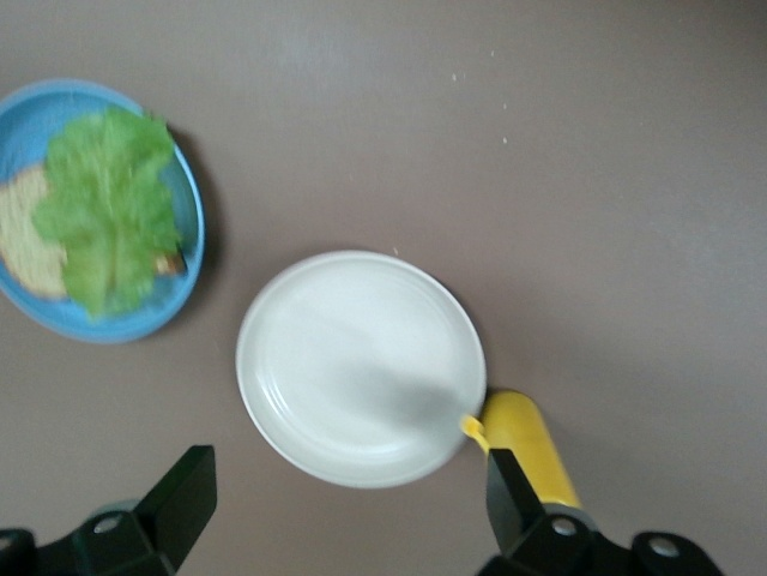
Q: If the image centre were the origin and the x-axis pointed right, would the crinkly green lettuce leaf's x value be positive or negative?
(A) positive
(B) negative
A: B
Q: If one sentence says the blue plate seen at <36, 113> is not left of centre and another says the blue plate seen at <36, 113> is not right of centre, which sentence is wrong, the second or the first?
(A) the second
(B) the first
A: B
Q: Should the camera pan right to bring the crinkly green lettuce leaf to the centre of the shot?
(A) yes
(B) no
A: B
